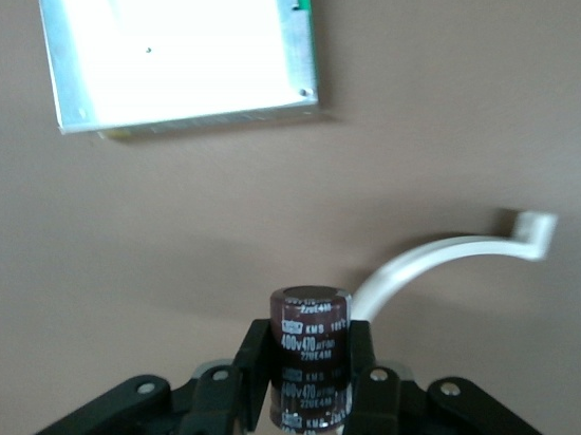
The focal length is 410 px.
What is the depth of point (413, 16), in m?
0.228
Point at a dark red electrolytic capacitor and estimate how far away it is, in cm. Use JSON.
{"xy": [308, 315], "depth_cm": 13.4}
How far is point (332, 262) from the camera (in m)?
0.243
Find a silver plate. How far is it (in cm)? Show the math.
Position in the image: (168, 35)
Endpoints: (46, 38), (311, 28)
Size in the image = sqrt((311 - 46)^2 + (38 - 28)^2) = 265 px
Actual size: about 12.9 cm
Depth = focal length * actual size / size in the image = 410 * 12.9 / 265 = 20.0 cm
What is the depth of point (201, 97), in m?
0.198
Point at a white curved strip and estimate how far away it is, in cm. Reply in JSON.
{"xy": [535, 227], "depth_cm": 21.4}
